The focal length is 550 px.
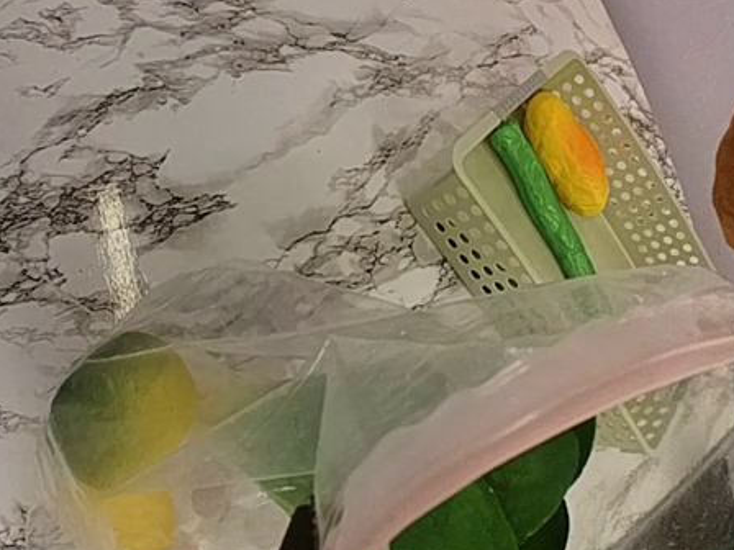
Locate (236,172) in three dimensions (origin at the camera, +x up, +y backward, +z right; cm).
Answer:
(7.0, -36.5, -8.9)

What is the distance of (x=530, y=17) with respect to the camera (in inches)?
21.75

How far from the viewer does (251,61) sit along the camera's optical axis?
387 mm

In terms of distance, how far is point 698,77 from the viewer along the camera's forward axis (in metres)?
0.585

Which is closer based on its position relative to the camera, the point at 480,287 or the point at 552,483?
the point at 552,483

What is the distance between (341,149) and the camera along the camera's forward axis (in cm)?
40.6

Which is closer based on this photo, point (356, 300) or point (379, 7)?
point (356, 300)

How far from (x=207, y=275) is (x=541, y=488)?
24.6cm

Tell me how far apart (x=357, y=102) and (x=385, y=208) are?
3.51 inches

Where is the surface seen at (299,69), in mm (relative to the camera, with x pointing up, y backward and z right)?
(158, -403, -51)

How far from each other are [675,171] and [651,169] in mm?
238

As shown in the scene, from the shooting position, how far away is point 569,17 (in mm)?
591

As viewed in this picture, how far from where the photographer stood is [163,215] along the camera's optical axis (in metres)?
0.337

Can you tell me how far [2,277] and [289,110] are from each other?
0.762 ft

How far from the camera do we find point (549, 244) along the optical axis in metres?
0.469

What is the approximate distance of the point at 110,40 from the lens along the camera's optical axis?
1.112ft

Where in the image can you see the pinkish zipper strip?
[572, 377]
